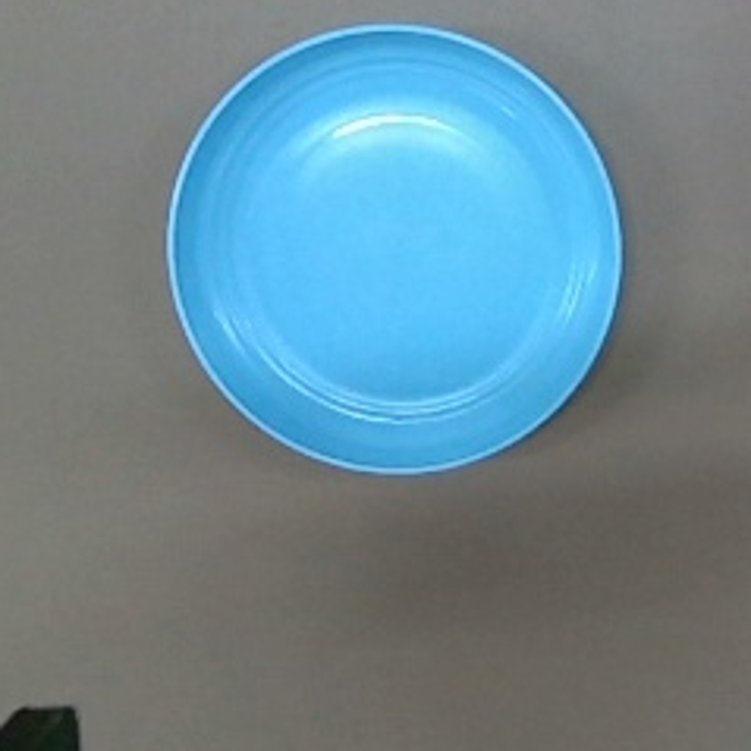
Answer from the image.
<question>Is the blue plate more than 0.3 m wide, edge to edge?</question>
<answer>No.</answer>
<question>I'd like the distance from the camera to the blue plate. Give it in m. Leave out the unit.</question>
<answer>0.548</answer>
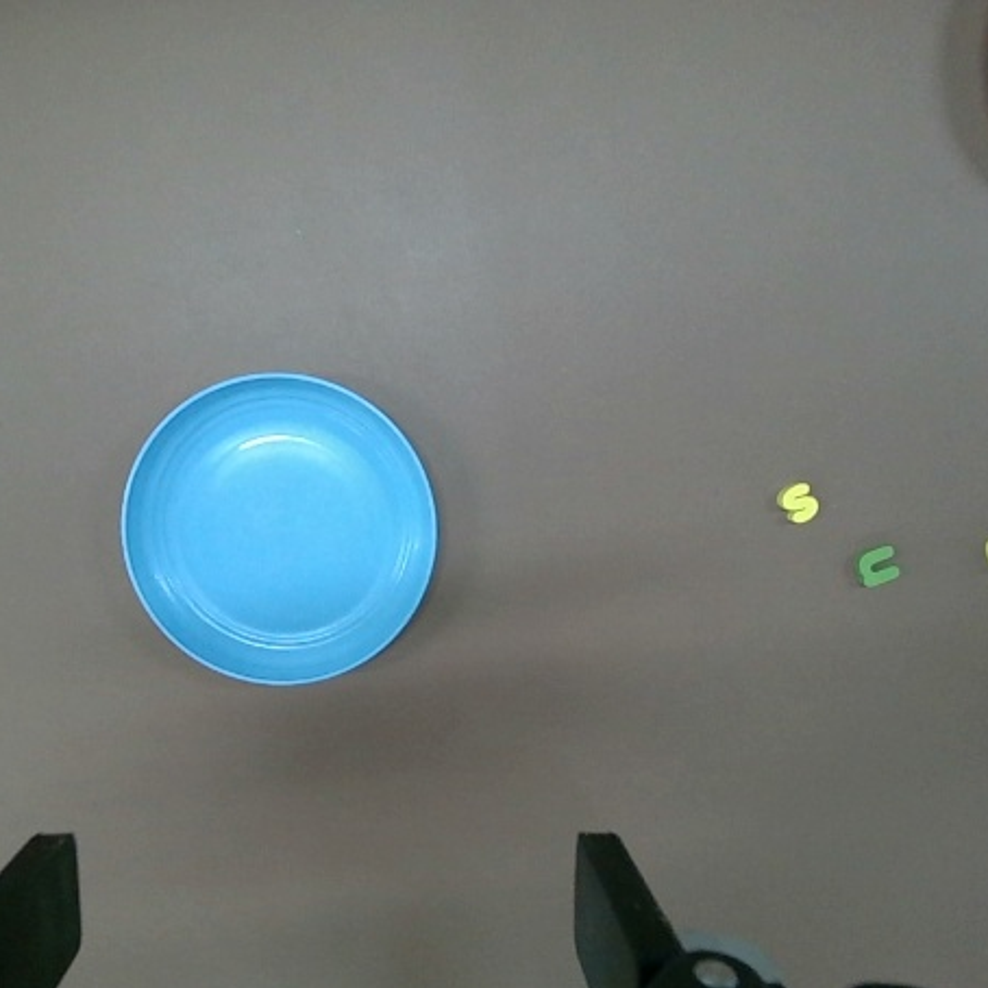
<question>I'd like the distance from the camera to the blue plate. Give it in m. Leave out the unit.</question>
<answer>0.545</answer>
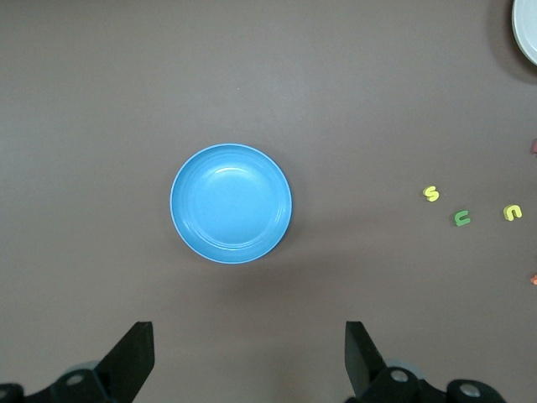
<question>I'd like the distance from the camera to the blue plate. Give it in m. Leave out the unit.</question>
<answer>0.545</answer>
